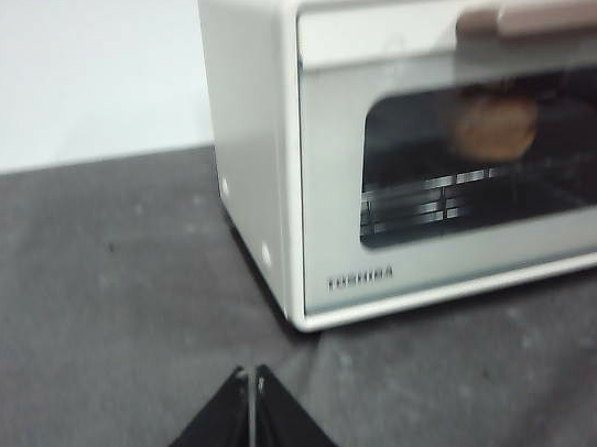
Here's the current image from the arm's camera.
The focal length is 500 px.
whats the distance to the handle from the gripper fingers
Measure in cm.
17.6 cm
